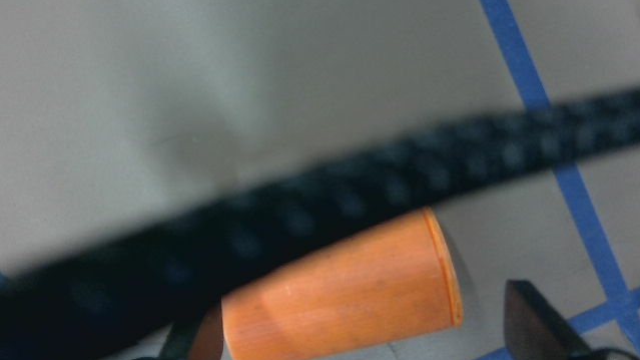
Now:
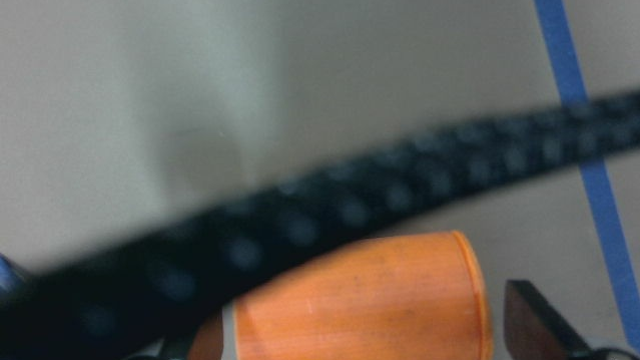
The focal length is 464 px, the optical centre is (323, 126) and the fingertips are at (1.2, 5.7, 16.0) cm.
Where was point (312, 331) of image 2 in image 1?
[293, 310]
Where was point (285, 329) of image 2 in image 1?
[267, 311]
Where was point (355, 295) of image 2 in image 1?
[330, 272]
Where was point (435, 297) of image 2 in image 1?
[402, 265]
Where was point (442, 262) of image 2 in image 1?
[407, 232]
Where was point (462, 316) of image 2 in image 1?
[429, 280]
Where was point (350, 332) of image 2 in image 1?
[327, 307]
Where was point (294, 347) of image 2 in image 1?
[278, 327]
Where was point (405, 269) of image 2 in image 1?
[373, 243]
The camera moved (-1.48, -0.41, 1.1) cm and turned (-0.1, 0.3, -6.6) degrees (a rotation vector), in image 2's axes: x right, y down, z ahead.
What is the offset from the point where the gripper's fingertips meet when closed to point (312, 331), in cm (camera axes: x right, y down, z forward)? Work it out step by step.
In image 1: (293, 310)
Lens distortion: small
Corrected for the turn = (293, 310) rotated by (0.1, -0.3, 6.6) degrees = (270, 304)
Disparity in x = 270 − 312 = -42 px
Pixels from centre = 270 − 323 = -53 px
Depth = (focal length × move right − pixels from centre × move ahead) / disparity = (464 × (-1.48) − (-53) × 1.1) / (-42) = (-686.72 − (-58.3)) / (-42) = -628.42 / (-42) = 15.0 cm
Right of the camera = (x − centre x) × depth / focal length = (312 − 323) × 15.0 / 464 = -0.4 cm
Down from the camera = (y − centre y) × depth / focal length = (331 − 126) × 15.0 / 464 = 6.6 cm
From the fingertips = (right, down, depth) − fingertips = (-0.4, 6.6, 15.0) − (1.2, 5.7, 16.0) = (-1.6, 0.9, -1.0) cm
Between the fingers? yes
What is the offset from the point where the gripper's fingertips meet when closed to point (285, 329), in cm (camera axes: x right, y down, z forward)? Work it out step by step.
In image 1: (267, 311)
Lens distortion: small
Corrected for the turn = (267, 311) rotated by (0.1, -0.3, 6.6) degrees = (244, 302)
Disparity in x = 244 − 285 = -41 px
Pixels from centre = 244 − 323 = -79 px
Depth = (focal length × move right − pixels from centre × move ahead) / disparity = (464 × (-1.48) − (-79) × 1.1) / (-41) = (-686.72 − (-86.9)) / (-41) = -599.82 / (-41) = 14.6 cm
Right of the camera = (x − centre x) × depth / focal length = (285 − 323) × 14.6 / 464 = -1.2 cm
Down from the camera = (y − centre y) × depth / focal length = (329 − 126) × 14.6 / 464 = 6.4 cm
From the fingertips = (right, down, depth) − fingertips = (-1.2, 6.4, 14.6) − (1.2, 5.7, 16.0) = (-2.4, 0.7, -1.4) cm
Between the fingers? maybe
